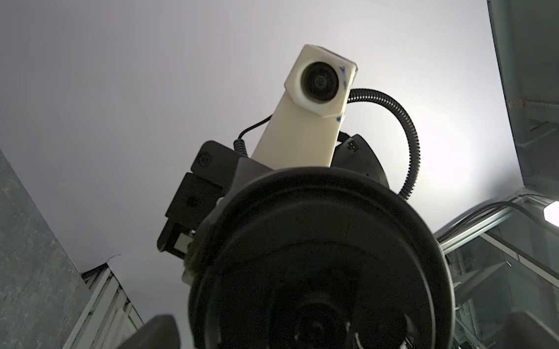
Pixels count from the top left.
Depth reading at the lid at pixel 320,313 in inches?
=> 4.0
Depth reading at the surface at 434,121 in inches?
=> 27.9
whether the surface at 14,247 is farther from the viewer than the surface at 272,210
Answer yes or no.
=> yes
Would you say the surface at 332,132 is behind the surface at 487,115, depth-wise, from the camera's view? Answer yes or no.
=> no
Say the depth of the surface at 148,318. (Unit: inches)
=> 28.9
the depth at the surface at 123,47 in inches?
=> 22.7
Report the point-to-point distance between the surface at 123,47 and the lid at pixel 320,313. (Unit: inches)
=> 23.2
